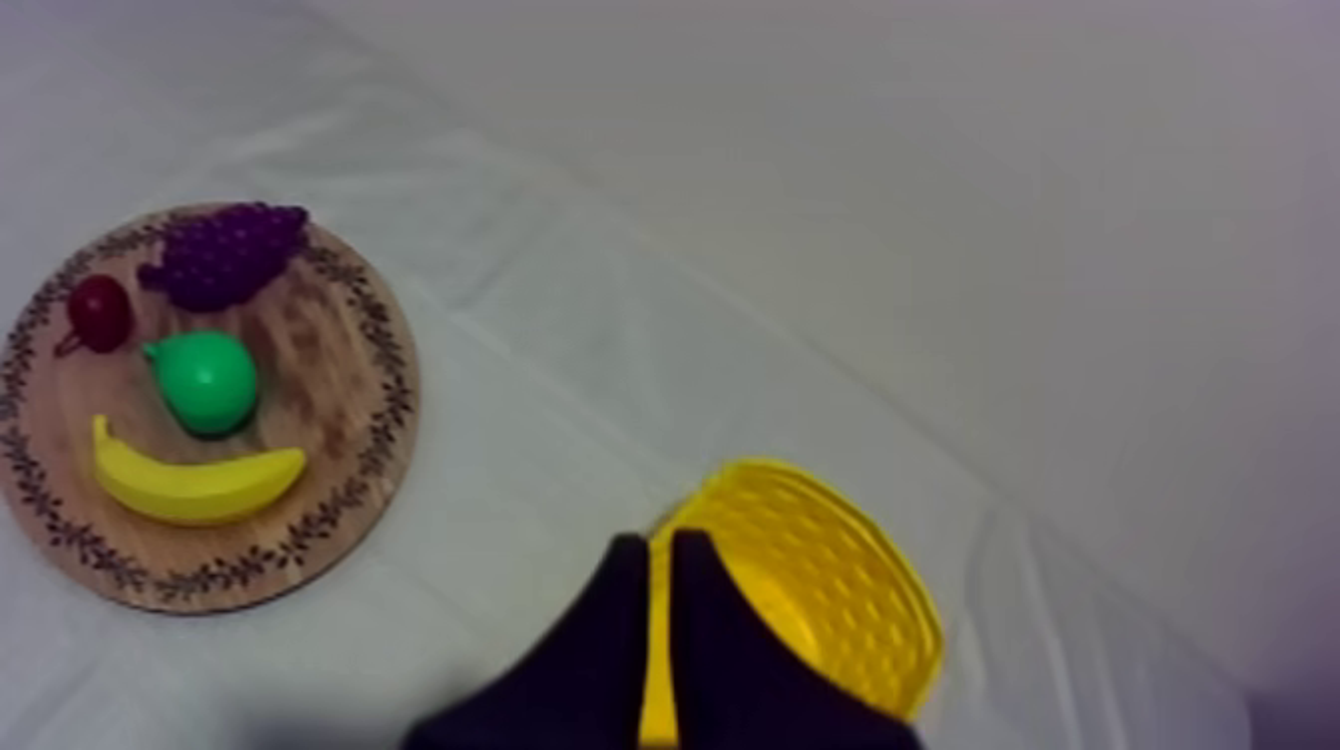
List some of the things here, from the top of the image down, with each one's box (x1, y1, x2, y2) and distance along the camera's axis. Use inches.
1. purple grape bunch: [138, 203, 307, 313], 17.2 in
2. round wooden plate: [0, 205, 419, 612], 18.9 in
3. red toy fruit: [54, 275, 134, 357], 15.4 in
4. green toy fruit: [144, 331, 257, 437], 15.4 in
5. yellow banana: [92, 415, 305, 525], 14.7 in
6. yellow plastic basket: [640, 459, 943, 746], 19.4 in

